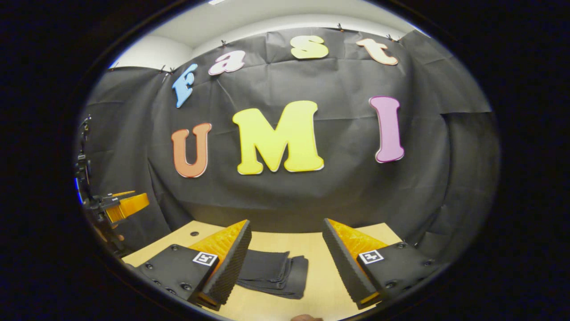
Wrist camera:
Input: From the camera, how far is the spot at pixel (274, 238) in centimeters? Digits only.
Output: 66.2
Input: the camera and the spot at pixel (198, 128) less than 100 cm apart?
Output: Yes
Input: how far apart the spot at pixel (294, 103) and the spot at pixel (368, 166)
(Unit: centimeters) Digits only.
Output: 45.8
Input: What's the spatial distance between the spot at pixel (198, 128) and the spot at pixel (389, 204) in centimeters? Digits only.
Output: 113.0
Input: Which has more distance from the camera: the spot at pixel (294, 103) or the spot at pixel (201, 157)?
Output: spot at pixel (201, 157)
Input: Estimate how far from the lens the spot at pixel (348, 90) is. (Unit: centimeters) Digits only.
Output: 53.9
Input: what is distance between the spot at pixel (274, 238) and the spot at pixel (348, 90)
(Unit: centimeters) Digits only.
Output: 91.0
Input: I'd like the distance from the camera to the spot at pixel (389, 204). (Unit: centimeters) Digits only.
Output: 57.5
